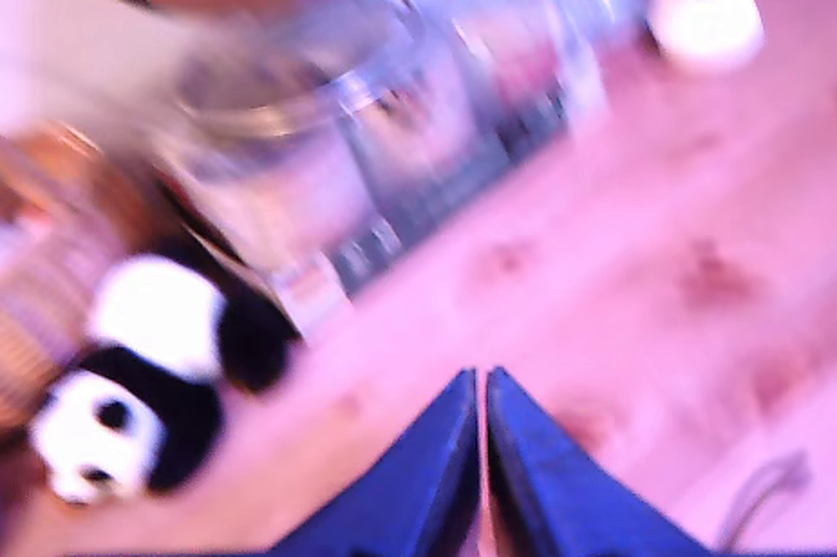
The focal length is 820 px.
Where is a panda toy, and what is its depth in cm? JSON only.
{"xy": [125, 427], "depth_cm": 45.8}
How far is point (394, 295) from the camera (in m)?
0.550
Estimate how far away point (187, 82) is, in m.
0.582
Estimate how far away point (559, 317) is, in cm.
49.5
